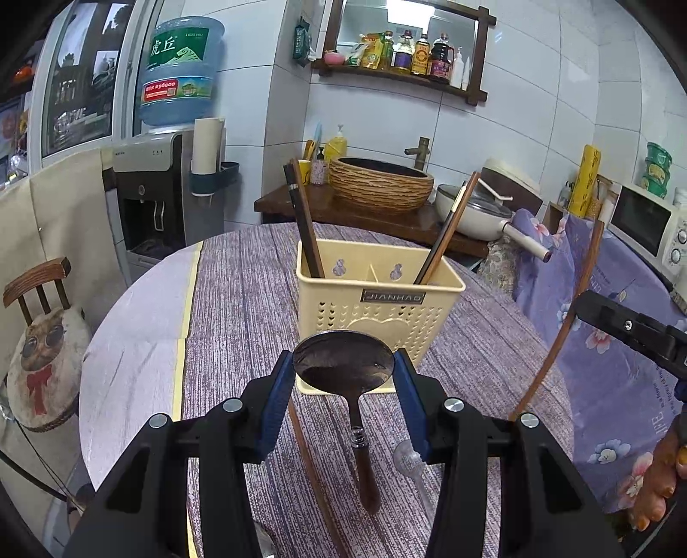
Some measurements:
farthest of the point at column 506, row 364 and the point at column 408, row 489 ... point at column 506, row 364
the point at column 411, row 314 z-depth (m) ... 0.220
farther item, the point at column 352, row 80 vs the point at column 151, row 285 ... point at column 352, row 80
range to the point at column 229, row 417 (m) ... 0.067
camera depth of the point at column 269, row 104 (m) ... 0.688
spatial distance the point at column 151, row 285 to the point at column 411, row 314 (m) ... 0.420
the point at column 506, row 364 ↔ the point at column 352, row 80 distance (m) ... 1.199
